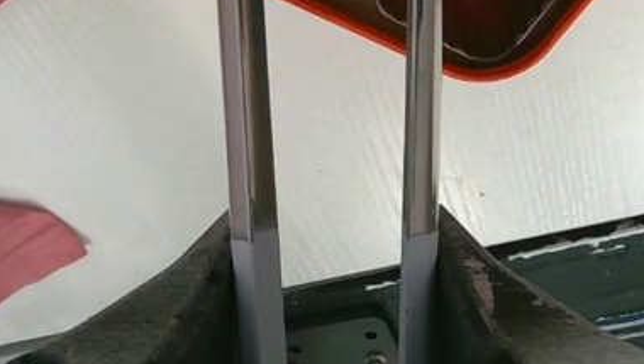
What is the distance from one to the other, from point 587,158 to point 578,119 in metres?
0.02

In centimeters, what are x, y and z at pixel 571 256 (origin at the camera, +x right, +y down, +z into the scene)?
(11.5, 3.4, 33.6)

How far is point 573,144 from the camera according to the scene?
29.4 cm

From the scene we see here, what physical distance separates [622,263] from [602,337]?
0.28 metres

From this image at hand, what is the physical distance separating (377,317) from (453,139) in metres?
0.11

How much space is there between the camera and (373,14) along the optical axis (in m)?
0.20

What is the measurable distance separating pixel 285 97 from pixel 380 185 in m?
0.06

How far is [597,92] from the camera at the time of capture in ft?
0.91

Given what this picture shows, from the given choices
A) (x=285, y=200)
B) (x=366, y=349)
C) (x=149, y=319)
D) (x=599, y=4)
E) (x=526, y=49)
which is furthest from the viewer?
(x=366, y=349)

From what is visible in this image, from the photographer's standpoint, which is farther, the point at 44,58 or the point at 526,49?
the point at 44,58

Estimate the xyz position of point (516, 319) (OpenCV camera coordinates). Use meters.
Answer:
(0.023, 0.016, 0.087)

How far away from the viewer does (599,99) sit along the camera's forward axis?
0.28 metres

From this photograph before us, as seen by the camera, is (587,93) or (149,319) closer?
(149,319)

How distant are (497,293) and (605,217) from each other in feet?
0.82

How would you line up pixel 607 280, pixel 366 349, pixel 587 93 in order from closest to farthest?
pixel 587 93 → pixel 607 280 → pixel 366 349

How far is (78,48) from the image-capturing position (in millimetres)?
274

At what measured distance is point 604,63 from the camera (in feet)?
0.88

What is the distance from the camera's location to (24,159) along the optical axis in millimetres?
313

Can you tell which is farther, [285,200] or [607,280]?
[607,280]

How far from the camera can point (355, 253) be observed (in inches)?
13.54

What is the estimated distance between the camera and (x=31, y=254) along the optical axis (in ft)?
1.14

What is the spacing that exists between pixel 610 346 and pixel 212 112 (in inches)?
9.09

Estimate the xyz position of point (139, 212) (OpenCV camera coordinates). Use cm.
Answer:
(-8.1, 1.3, 33.2)
